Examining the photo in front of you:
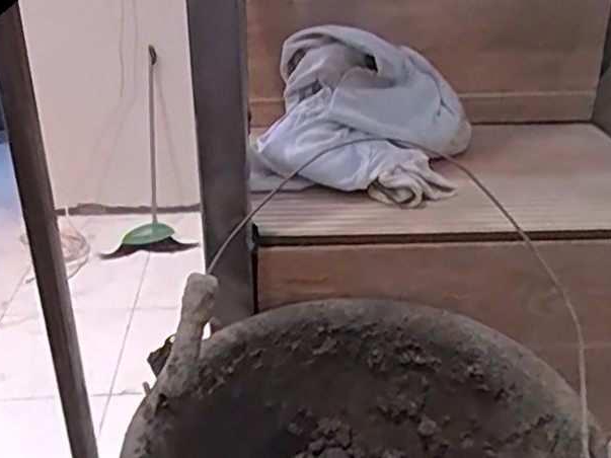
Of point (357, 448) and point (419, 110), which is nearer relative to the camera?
point (357, 448)

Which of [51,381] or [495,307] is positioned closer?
[495,307]

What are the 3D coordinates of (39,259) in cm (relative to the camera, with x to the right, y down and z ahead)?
(-18.9, 2.2, 50.3)

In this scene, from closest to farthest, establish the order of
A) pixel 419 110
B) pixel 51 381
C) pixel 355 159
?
pixel 355 159 → pixel 419 110 → pixel 51 381

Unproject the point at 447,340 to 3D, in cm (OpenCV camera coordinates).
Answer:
(10.4, 8.2, 50.8)

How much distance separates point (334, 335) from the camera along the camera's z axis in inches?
20.64

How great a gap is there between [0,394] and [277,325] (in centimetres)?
220.2

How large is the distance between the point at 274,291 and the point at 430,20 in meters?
0.331

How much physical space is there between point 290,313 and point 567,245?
0.222 meters

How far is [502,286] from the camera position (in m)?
0.537

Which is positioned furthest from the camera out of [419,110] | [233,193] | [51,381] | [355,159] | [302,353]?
[51,381]

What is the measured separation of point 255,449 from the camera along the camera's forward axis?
53.2 cm

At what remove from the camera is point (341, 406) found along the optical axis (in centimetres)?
54.7

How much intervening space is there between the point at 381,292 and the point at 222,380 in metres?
0.136

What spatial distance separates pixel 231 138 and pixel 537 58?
324mm

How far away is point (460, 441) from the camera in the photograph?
1.709ft

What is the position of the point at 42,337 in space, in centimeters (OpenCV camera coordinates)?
(-100.7, 41.7, 271.1)

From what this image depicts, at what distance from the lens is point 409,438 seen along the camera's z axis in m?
0.547

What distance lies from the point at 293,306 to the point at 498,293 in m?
0.161

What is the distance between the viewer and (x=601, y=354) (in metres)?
0.596

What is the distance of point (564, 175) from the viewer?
0.613 meters

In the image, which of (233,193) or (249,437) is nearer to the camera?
(233,193)

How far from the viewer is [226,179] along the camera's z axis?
1.558ft
